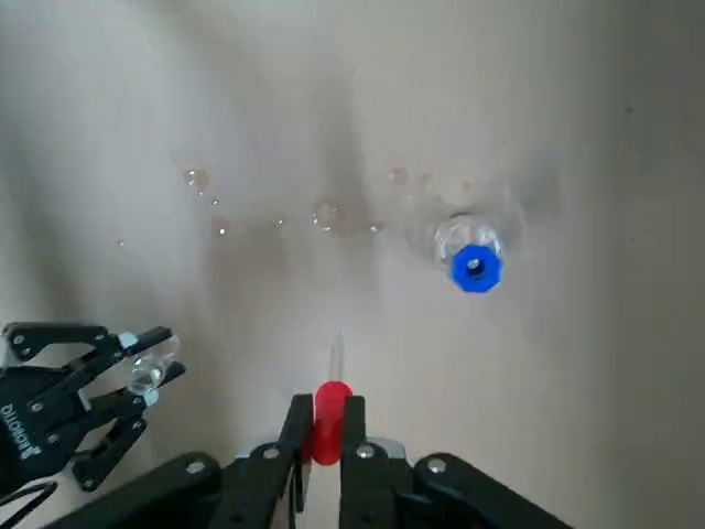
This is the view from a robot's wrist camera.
So which is further, the spot at pixel (669, 395) or the red dropper near (329, 410)?
spot at pixel (669, 395)
In terms of distance from the camera, does the spot at pixel (478, 50) exceed the spot at pixel (291, 295)? Yes or no?
No
Could you figure out which of the spot at pixel (94, 207) and the spot at pixel (603, 272) is farther away?
spot at pixel (94, 207)
Camera-to-spot at pixel (255, 184) range (meters)?
0.436
What's the length of the vector from the red dropper near (329, 410) to the spot at pixel (669, 395) (meters)?
0.415
Estimate the camera's range to the spot at pixel (297, 470). Give it in meters.
0.117
